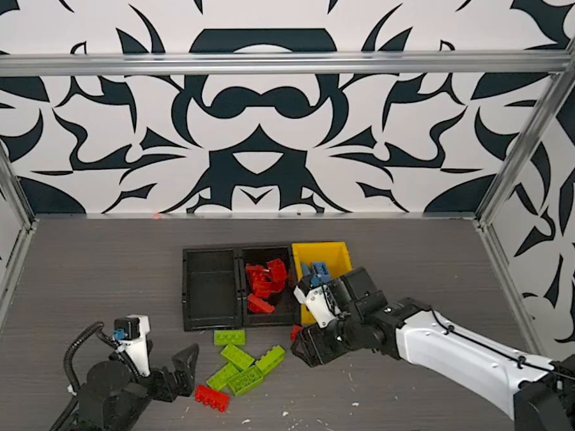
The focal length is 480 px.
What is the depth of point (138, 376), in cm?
74.0
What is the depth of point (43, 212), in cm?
128.2
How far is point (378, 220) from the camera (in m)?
1.265
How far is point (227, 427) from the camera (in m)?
0.899
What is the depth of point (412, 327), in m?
0.622
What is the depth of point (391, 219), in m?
1.273
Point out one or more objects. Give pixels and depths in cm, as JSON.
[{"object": "green lego 2x4", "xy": [243, 360], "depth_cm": 96.6}, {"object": "red lego small", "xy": [218, 401], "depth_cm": 91.4}, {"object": "green lego long", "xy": [223, 377], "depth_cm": 95.3}, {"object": "green lego flat top", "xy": [222, 338], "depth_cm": 101.4}, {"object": "green lego upside down", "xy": [243, 382], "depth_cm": 92.9}]
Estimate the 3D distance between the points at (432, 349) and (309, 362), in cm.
25.9
